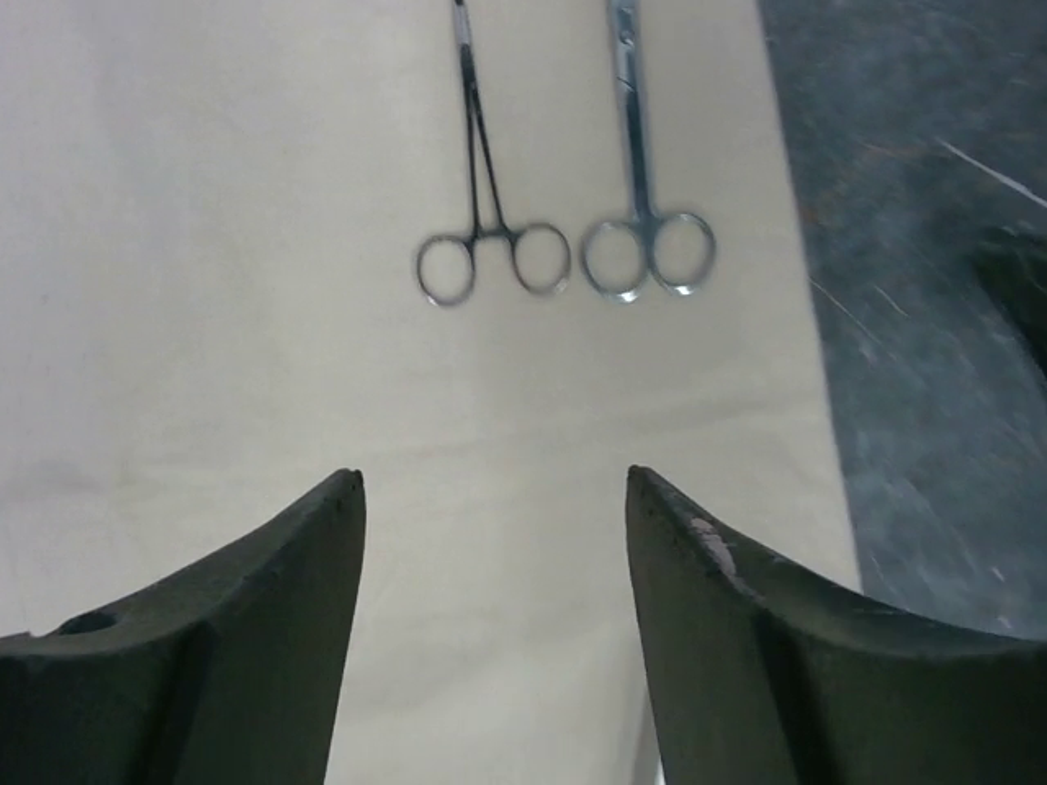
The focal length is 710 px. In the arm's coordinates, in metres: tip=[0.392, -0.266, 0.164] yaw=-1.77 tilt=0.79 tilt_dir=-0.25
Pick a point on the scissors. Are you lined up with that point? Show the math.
Scissors: at (483, 233)
Where the gripper would land if it went straight down: (479, 408)
Offset right in the image ≈ 0.002 m
Offset up in the image ≈ 0.071 m
Image right, in the arm's axes = (cos(yaw), sin(yaw)) = (cos(-1.77), sin(-1.77)) = (-0.198, -0.980)
Image up, in the arm's axes = (-sin(yaw), cos(yaw)) = (0.980, -0.198)
Move = offset right * image right + offset up * image up = 0.002 * (-0.198, -0.980) + 0.071 * (0.980, -0.198) = (0.069, -0.016) m
Goal = tip + move = (0.392, -0.266) + (0.069, -0.016) = (0.461, -0.282) m
Length of the move = sqrt(0.069^2 + (-0.016)^2) = 0.071 m
Lined up (within 0.02 m)? 0.071 >= 0.02, so no
